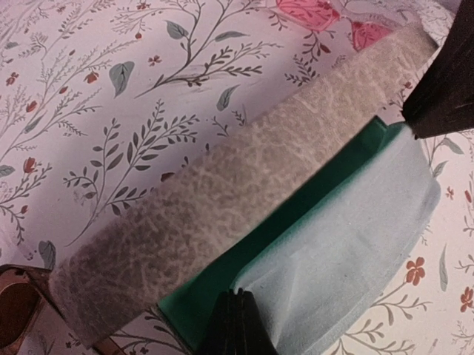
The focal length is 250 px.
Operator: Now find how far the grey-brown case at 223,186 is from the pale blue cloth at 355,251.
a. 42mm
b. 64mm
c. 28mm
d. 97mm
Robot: d. 97mm
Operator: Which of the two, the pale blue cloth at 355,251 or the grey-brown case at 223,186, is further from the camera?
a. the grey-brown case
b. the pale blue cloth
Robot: b. the pale blue cloth
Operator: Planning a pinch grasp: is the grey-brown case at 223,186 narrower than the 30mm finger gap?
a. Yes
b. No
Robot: a. Yes
